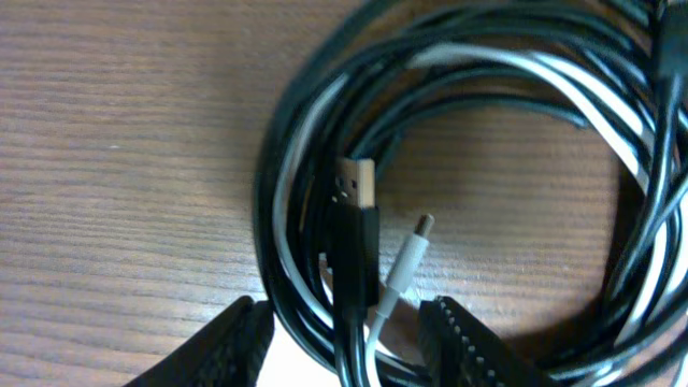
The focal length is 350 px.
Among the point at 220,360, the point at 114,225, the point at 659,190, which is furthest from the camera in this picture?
the point at 114,225

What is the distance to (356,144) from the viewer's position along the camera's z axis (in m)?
0.114

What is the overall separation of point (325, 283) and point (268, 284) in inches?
0.79

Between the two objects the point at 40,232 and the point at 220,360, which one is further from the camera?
the point at 40,232

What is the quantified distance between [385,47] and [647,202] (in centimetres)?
9.8

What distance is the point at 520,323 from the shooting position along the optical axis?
0.132 m

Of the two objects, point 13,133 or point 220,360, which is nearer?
point 220,360

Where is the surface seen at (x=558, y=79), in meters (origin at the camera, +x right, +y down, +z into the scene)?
(0.066, -0.036, 0.108)

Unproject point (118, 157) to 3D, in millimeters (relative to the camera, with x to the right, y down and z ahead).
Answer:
(-85, -14, 129)

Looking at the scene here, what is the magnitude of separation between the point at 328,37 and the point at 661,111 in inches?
4.23

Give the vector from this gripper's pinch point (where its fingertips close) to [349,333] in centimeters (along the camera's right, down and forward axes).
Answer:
(0.2, 0.7, 0.7)

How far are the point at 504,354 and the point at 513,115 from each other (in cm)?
8.4

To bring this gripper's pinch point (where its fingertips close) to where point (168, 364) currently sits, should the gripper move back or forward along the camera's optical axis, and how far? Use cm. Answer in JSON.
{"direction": "back", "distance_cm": 3.5}

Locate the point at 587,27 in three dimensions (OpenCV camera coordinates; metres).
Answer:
(0.073, -0.050, 0.105)

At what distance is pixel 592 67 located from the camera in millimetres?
109

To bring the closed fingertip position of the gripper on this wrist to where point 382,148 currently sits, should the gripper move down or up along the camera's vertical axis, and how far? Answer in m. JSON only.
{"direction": "up", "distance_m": 0.049}

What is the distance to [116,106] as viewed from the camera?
0.126 meters

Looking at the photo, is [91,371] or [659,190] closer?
[659,190]

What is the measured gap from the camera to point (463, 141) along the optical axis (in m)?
0.122

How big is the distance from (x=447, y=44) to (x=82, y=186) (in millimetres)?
140

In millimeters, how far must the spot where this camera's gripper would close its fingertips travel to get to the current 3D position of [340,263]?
15

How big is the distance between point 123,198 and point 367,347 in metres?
0.104

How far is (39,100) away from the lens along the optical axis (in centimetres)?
12.7

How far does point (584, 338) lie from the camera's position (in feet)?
0.426

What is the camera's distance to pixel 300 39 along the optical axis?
0.392 feet

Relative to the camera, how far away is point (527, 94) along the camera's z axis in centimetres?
11.9

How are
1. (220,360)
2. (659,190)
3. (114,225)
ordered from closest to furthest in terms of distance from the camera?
(220,360) < (659,190) < (114,225)
